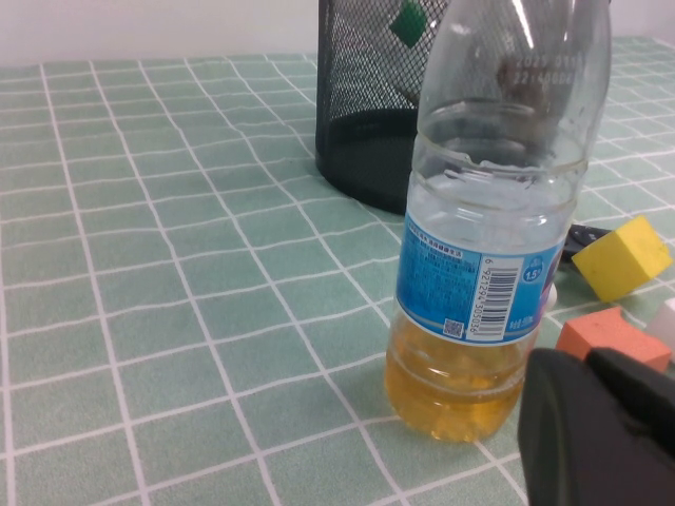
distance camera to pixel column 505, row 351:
10 in
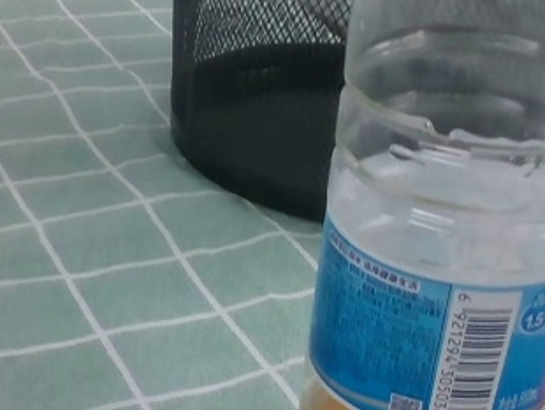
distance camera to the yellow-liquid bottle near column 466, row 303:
9 in
